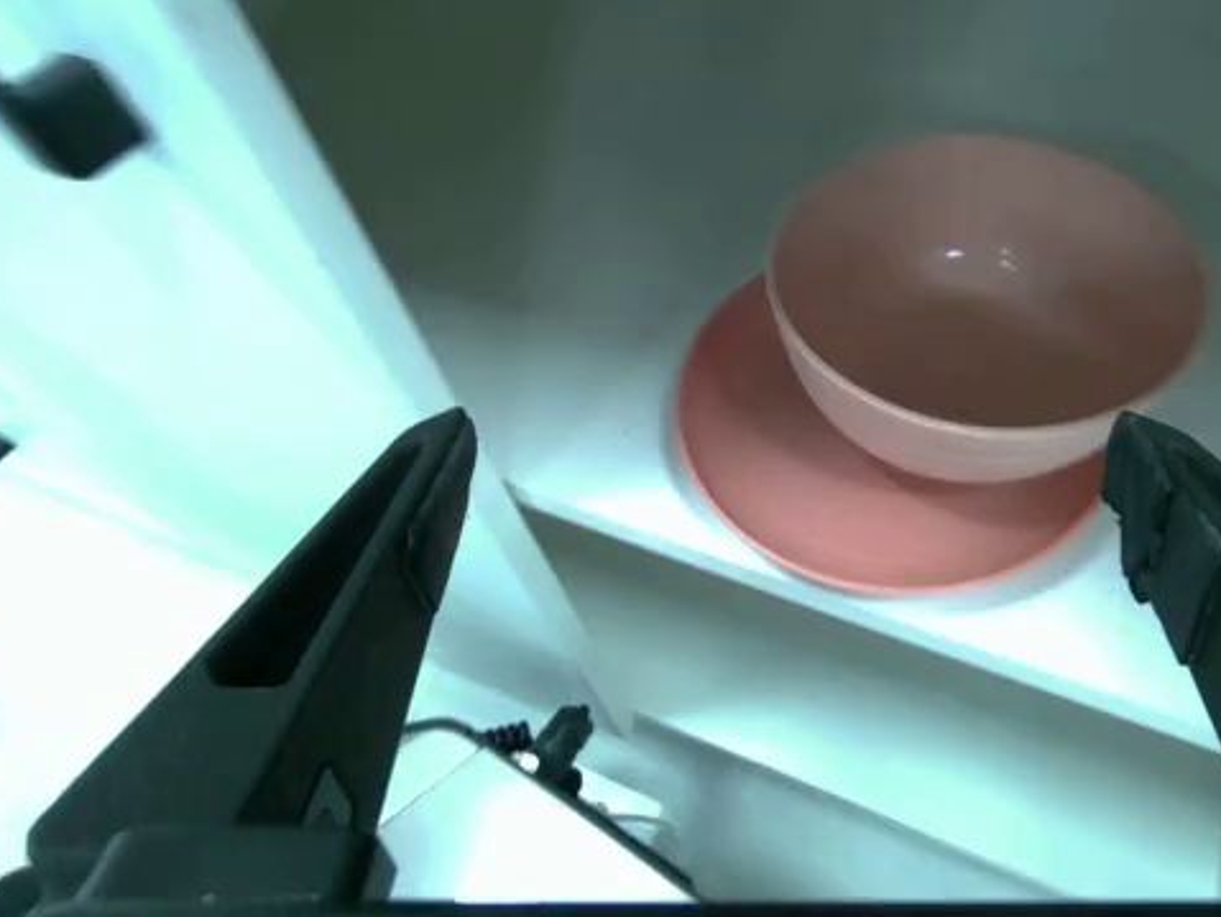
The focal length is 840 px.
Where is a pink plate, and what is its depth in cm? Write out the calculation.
Location: (879, 532)
Opposite edges: (683, 376), (1034, 559)
Size in pixels = sqrt((1034 - 683)**2 + (559 - 376)**2) = 396 px
Actual size ~ 14.2 cm
Depth = focal length * actual size / size in pixels = 840 * 14.2 / 396 = 30.1 cm
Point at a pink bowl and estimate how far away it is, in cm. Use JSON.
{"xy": [987, 277], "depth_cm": 32.2}
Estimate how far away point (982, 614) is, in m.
0.28
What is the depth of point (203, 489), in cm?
51.2
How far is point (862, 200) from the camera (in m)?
0.31
